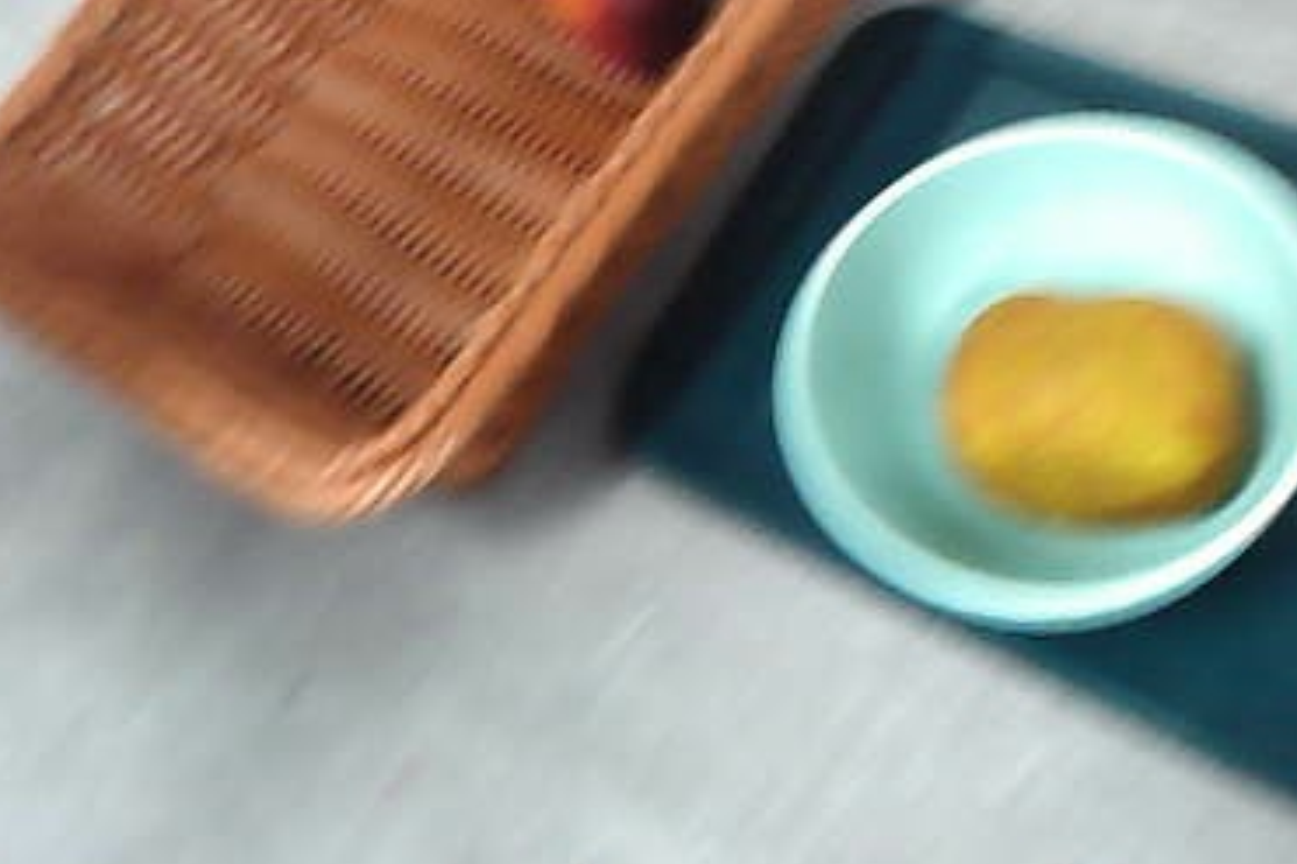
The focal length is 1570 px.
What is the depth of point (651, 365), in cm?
43.1
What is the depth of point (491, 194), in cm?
45.6
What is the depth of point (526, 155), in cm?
45.8
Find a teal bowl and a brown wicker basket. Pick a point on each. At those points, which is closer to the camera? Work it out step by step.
Teal bowl: pixel (1092, 204), depth: about 37.4 cm
Brown wicker basket: pixel (309, 190), depth: about 47.5 cm
Depths: 37.4 < 47.5
Answer: teal bowl
